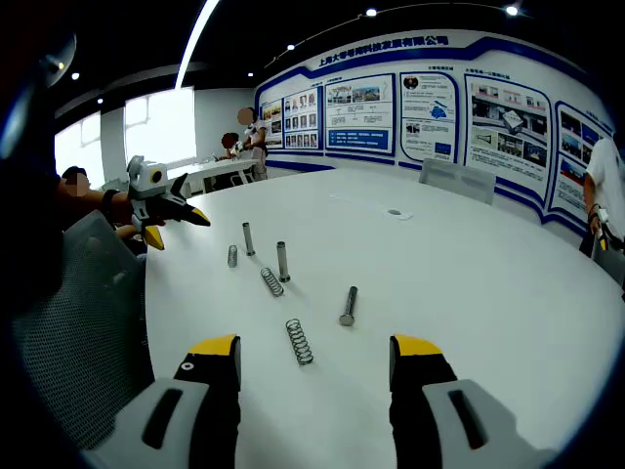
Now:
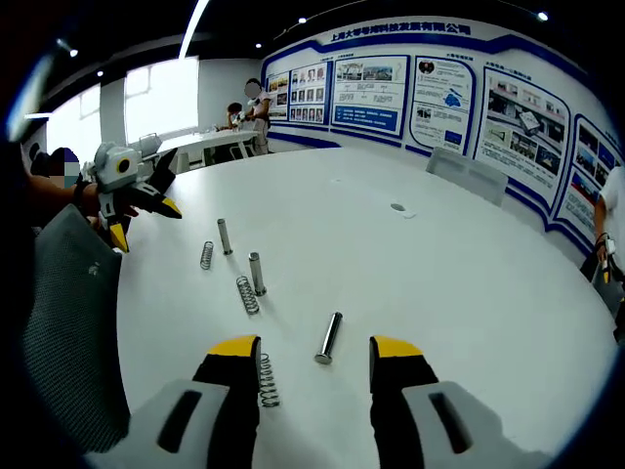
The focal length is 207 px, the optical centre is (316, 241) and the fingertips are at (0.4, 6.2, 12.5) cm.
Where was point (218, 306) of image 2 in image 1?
[244, 295]
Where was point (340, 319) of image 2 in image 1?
[356, 292]
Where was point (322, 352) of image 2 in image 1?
[345, 314]
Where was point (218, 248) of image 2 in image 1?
[241, 250]
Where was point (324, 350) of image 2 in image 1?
[347, 312]
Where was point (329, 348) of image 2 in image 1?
[351, 310]
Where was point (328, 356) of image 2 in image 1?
[351, 316]
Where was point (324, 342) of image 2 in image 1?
[346, 307]
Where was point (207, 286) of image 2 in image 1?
[233, 280]
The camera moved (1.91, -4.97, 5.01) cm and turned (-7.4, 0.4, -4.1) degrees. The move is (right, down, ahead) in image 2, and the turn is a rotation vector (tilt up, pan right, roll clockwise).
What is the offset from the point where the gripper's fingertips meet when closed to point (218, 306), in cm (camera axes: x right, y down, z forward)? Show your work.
Same point in image 1: (244, 295)
Lens distortion: too large to triangulate
Depth by eye ≈ 21.8 cm
Right of the camera ≈ -11.7 cm
Down from the camera ≈ 7.7 cm
From the fingertips = (right, down, depth) − fingertips = (-11.7, 7.7, 21.8) − (0.4, 6.2, 12.5) = (-12.1, 1.5, 9.3) cm
Is that point where the fingertips would close? no
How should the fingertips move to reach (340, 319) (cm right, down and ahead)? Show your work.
Same point in image 1: (356, 292)
Lens distortion: small
Corrected for the turn = (356, 292) rotated by (7.4, -0.4, 4.1) degrees = (351, 267)
Disparity in y = 267 − 319 = -52 px
Pixels from centre = 267 − 241 = 26 px
Depth = (focal length × move down − pixels from centre × move ahead) / disparity = (207 × (-4.97) − 26 × 5.01) / (-52) = (-1028.79 − 130.26) / (-52) = -1159.05 / (-52) = 22.3 cm
Right of the camera ≈ 2.8 cm
Down from the camera ≈ 8.8 cm
From the fingertips = (right, down, depth) − fingertips = (2.8, 8.8, 22.3) − (0.4, 6.2, 12.5) = (2.4, 2.6, 9.8) cm
Is that point where the fingertips would close? no
